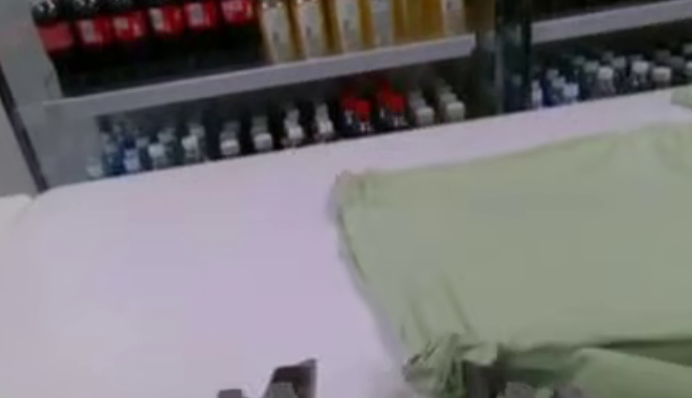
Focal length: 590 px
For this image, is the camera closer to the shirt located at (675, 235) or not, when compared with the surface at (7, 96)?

Yes

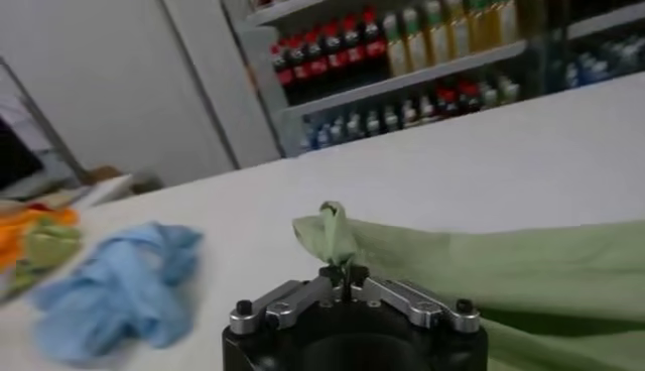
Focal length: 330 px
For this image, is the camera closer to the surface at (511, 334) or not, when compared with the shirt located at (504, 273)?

Yes

